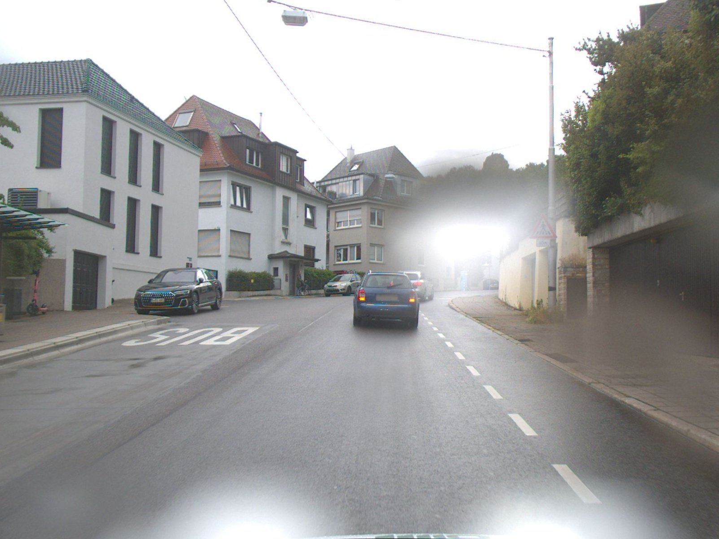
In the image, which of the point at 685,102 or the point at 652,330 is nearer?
the point at 685,102

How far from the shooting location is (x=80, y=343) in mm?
14480

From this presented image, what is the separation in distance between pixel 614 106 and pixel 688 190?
342cm

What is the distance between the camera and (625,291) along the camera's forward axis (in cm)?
1712

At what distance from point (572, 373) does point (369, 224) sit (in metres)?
53.1

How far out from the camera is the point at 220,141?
4902cm

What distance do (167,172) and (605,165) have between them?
81.8ft

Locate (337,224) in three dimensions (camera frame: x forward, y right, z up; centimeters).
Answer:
(6675, -201, 394)

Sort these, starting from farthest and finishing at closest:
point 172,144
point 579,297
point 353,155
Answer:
point 353,155 → point 172,144 → point 579,297

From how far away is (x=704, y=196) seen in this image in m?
12.0

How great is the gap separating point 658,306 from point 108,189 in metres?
23.2

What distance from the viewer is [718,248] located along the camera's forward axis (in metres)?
12.4

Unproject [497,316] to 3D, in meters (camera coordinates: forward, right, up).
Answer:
(23.91, 4.59, -1.50)

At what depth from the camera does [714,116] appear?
970cm

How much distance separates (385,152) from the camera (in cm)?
7112

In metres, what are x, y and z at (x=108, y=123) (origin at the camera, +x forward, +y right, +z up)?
(31.33, -10.62, 5.91)

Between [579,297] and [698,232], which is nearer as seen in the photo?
[698,232]

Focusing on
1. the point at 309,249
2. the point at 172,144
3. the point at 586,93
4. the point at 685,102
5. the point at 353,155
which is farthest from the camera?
the point at 353,155

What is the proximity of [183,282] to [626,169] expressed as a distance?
15522mm

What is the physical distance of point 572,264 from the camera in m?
21.2

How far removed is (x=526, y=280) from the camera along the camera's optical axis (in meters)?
28.0

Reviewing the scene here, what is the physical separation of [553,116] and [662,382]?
44.1 ft

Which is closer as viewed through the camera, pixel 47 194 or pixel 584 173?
pixel 584 173
